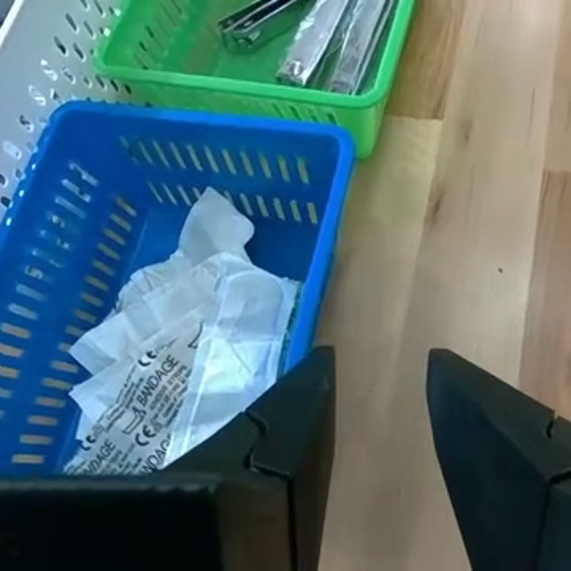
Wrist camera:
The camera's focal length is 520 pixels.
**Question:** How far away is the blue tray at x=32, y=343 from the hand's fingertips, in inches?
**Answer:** roughly 5.5 inches

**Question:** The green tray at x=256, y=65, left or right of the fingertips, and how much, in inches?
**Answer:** Maybe 2.0 inches left.

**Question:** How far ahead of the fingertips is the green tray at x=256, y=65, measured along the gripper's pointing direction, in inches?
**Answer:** Around 6.8 inches forward.

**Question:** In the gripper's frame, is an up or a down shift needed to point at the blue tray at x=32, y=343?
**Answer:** The gripper should go down.

